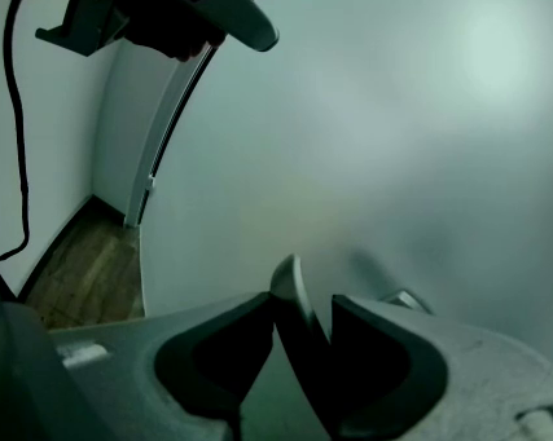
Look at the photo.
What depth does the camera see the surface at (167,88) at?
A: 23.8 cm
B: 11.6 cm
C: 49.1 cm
C
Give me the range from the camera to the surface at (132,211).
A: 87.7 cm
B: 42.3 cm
A
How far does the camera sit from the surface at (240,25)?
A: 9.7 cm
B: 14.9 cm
A
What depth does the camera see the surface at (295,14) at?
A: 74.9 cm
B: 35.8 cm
B
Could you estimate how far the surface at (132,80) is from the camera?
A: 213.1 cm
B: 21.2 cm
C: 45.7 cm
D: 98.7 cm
C
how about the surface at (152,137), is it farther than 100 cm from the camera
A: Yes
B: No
B
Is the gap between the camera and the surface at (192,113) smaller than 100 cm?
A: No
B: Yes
B
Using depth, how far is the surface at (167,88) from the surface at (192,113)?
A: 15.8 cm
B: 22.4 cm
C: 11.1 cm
C
